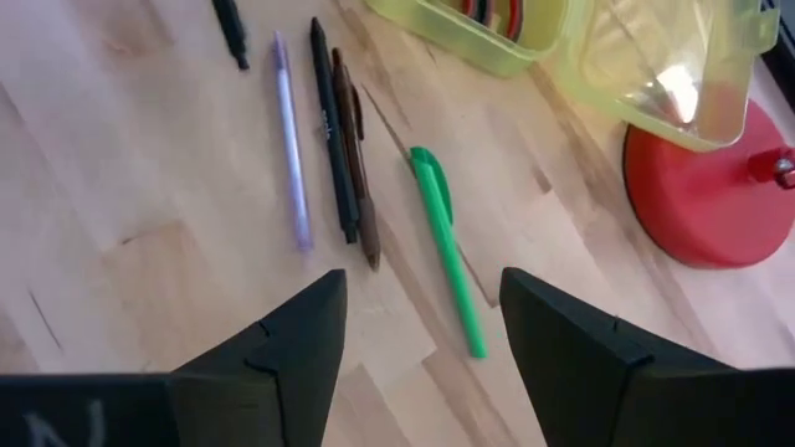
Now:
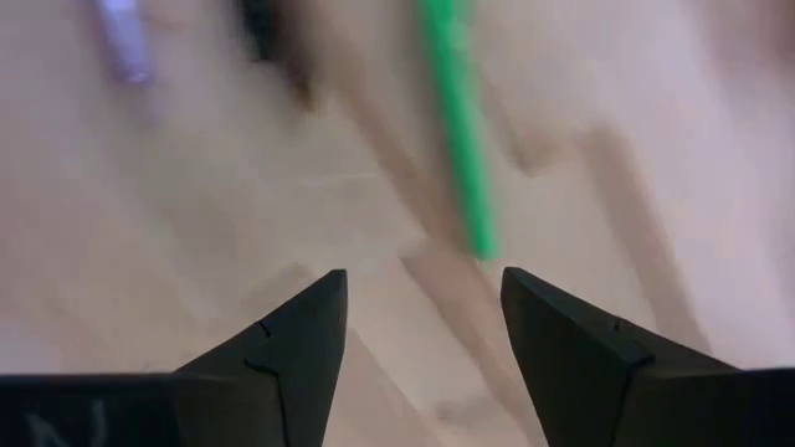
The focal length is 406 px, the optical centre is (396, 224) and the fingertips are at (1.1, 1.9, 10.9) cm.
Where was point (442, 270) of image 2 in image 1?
[447, 370]
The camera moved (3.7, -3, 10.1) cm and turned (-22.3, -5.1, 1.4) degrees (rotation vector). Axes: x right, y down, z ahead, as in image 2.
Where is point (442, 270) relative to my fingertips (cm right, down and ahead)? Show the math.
In image 1: (447, 370)
Lens distortion: small
Corrected for the turn = (447, 370) rotated by (22.3, 5.1, -1.4) degrees = (482, 205)
Parallax in y = 205 − 270 = -65 px
Pixels from centre = 205 − 224 = -19 px
Depth = (focal length × move down − pixels from centre × move ahead) / parallax = (406 × (-3) − (-19) × 10.1) / (-65) = (-1218 − (-191.9)) / (-65) = -1026.1 / (-65) = 15.8 cm
Right of the camera = (x − centre x) × depth / focal length = (442 − 396) × 15.8 / 406 = 1.8 cm
Down from the camera = (y − centre y) × depth / focal length = (270 − 224) × 15.8 / 406 = 1.8 cm
From the fingertips = (right, down, depth) − fingertips = (1.8, 1.8, 15.8) − (1.1, 1.9, 10.9) = (0.7, -0.1, 4.9) cm
Between the fingers? no
